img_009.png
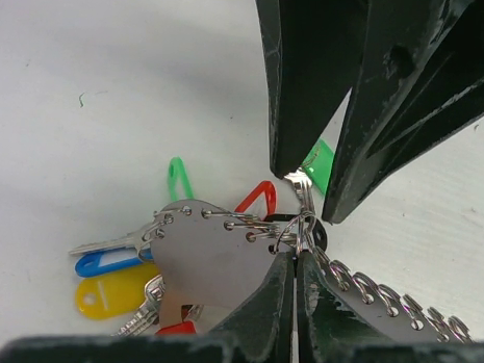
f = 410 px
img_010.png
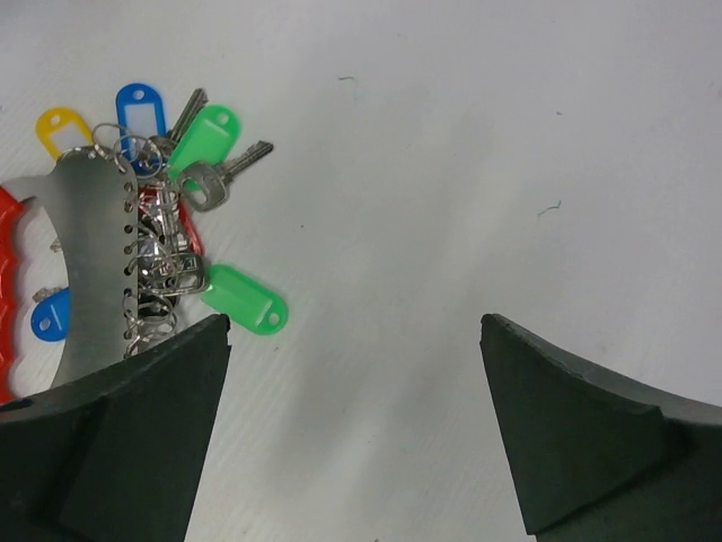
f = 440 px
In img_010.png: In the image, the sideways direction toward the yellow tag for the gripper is left.
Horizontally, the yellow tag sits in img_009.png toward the left.
